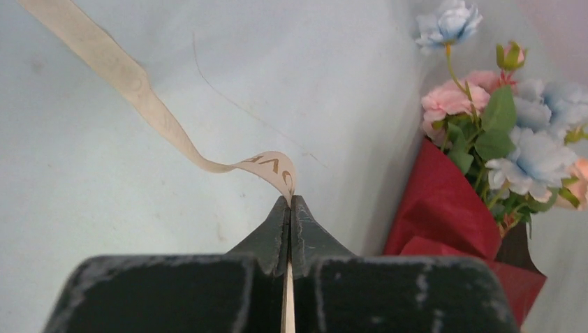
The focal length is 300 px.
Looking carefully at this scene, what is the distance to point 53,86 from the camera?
0.663 feet

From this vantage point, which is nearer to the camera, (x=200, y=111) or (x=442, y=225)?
(x=200, y=111)

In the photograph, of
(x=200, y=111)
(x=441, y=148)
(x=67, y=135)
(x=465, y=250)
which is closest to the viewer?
(x=67, y=135)

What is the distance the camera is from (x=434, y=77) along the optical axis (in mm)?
366

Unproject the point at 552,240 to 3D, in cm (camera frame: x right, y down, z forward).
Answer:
(41.4, 11.8, 47.4)

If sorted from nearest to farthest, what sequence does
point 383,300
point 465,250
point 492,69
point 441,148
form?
point 383,300 → point 465,250 → point 441,148 → point 492,69

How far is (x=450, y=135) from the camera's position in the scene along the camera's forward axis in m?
0.322

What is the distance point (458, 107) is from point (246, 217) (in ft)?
0.815

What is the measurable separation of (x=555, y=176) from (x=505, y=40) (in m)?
0.265

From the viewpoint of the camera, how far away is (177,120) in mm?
236

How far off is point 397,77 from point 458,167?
120 millimetres

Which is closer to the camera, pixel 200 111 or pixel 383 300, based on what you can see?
pixel 383 300

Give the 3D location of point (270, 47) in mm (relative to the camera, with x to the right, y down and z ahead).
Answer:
(-21, -108, 273)

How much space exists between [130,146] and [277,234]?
0.175 metres

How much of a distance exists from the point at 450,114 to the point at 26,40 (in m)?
0.372

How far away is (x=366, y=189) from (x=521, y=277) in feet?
0.785

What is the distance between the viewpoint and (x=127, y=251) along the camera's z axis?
8.60 inches

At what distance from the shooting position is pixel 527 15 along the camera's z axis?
46.2 cm

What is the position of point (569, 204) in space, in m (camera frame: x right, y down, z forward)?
(0.326, 0.045, 0.350)

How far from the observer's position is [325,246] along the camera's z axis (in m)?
0.084

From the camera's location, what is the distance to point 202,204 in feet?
0.795

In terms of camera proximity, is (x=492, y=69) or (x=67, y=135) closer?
(x=67, y=135)

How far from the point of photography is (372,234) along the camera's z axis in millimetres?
317
